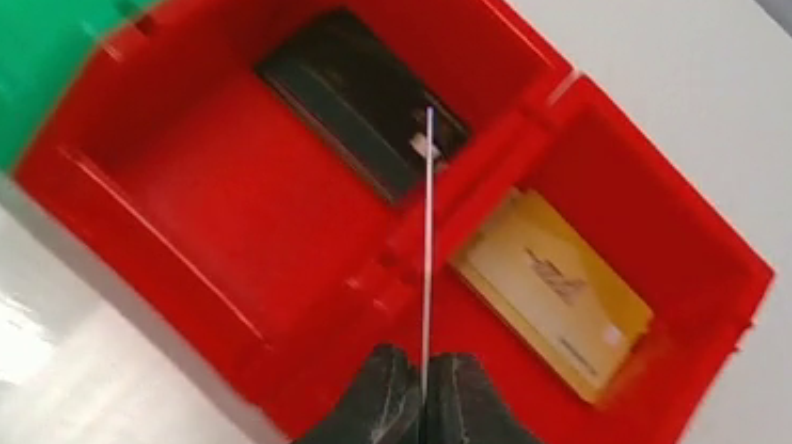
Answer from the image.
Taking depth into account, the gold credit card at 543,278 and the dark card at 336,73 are 0.129 metres apart.
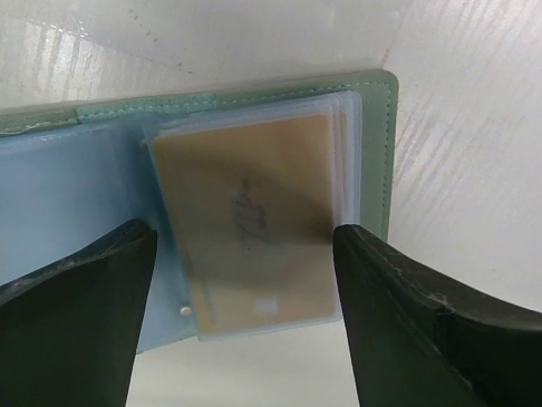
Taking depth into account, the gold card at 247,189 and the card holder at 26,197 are 0.073 metres apart.
